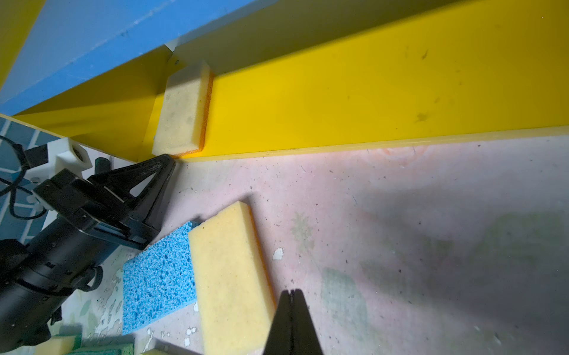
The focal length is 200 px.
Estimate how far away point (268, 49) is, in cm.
24.4
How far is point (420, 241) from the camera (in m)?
0.15
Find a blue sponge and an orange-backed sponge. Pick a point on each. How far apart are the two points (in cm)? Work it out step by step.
Blue sponge: pixel (158, 271), depth ≈ 22.5 cm
Orange-backed sponge: pixel (180, 131), depth ≈ 24.2 cm
Difference across the image ≈ 15.3 cm
Depth difference = 24.2 − 22.5 = 1.7 cm
Straight-line distance = √(difference across the image² + depth difference²) = √(15.3² + 1.7²) = 15.4 cm
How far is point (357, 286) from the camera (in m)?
0.16
